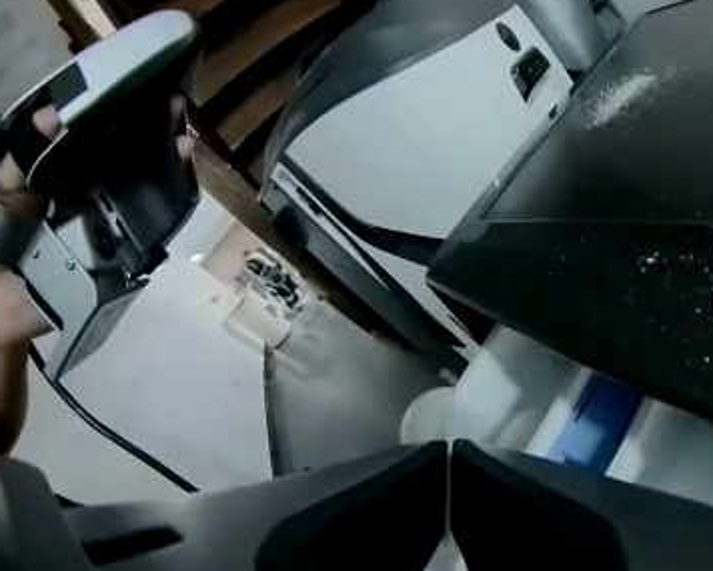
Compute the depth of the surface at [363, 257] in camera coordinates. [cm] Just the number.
61.1
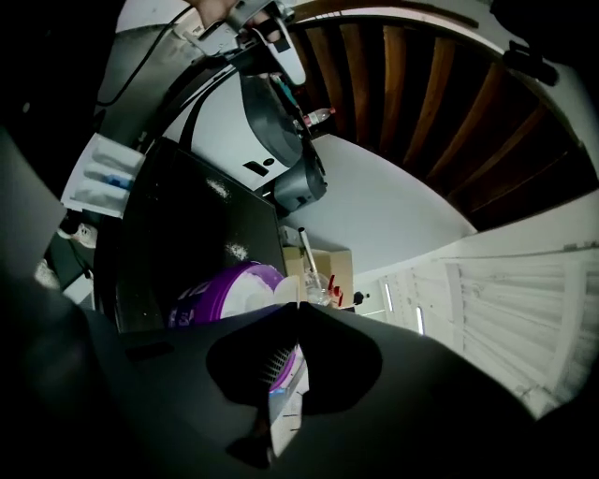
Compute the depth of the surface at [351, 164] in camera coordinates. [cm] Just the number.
140.2
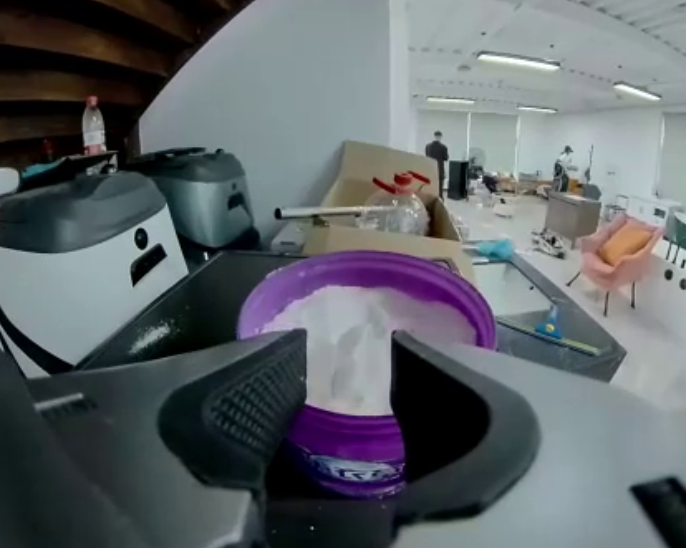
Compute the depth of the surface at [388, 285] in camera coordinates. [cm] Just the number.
22.6
